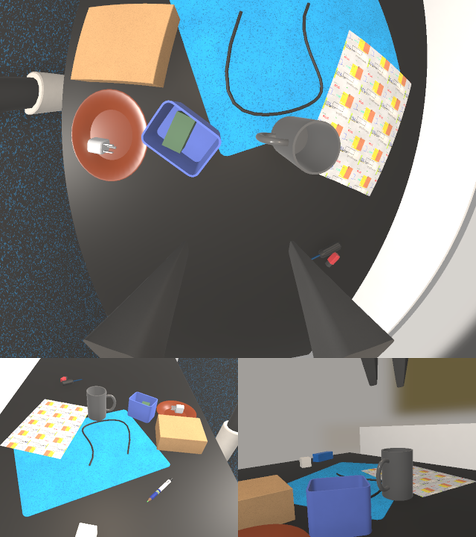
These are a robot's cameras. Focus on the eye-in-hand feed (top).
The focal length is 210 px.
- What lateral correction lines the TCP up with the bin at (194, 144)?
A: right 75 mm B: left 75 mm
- B
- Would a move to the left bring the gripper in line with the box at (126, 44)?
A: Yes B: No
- A
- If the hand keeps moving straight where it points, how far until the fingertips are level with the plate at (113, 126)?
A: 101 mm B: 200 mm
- B
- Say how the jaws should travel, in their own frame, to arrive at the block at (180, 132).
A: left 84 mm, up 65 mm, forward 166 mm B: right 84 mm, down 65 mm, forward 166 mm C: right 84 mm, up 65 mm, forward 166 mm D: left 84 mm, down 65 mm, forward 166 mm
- A
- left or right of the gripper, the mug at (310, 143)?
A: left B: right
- B
